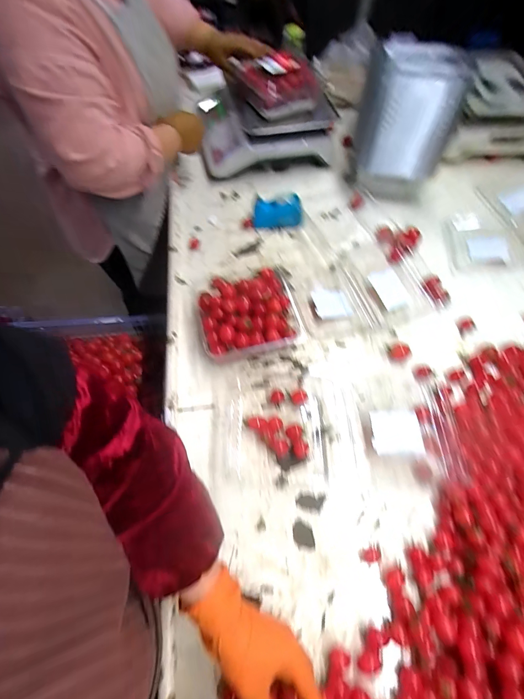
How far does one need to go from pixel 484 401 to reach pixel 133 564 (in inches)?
21.87

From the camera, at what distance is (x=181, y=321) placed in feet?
2.03

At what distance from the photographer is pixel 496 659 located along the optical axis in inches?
14.43

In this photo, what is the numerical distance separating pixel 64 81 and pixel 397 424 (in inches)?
28.71

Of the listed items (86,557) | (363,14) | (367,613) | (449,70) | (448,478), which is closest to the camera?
(86,557)

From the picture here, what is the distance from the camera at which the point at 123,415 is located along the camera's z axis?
0.985ft

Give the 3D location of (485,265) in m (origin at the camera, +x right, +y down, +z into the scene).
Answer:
(0.465, -0.175, 0.700)

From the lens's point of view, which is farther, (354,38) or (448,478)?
(354,38)

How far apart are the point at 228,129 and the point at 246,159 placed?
0.08 m

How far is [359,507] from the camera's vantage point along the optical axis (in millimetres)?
492

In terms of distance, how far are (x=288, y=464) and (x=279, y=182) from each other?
68.9 cm

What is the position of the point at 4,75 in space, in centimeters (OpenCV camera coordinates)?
(-40.3, -42.8, 52.7)

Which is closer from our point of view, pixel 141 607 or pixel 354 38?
pixel 141 607

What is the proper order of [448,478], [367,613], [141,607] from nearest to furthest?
[141,607] → [367,613] → [448,478]

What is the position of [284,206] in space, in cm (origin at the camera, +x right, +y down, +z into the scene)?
(4.9, -30.4, 71.5)

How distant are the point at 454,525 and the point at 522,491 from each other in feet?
0.36

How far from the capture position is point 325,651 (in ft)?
1.32

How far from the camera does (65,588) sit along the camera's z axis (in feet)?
0.66

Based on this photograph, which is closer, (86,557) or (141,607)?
(86,557)

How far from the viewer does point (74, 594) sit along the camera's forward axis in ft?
0.69

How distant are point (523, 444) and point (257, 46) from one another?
94.7 centimetres

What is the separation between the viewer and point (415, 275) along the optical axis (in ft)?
2.27

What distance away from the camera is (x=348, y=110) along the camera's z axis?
946mm
